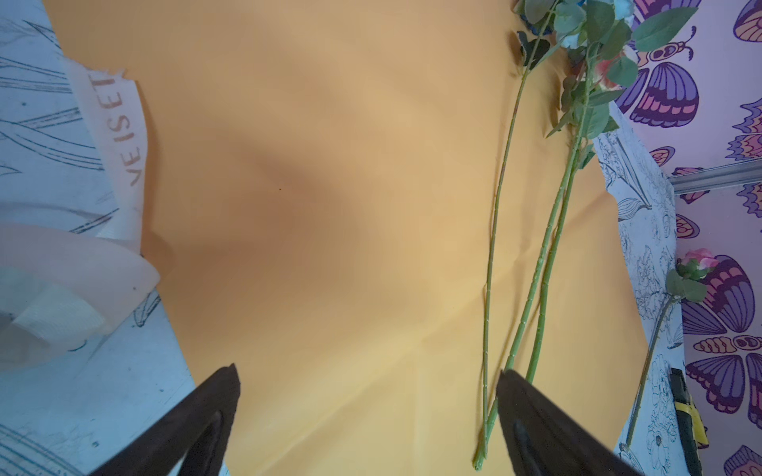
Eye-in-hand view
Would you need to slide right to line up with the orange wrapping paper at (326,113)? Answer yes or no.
no
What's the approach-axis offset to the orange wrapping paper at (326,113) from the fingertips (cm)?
approx. 14.0 cm
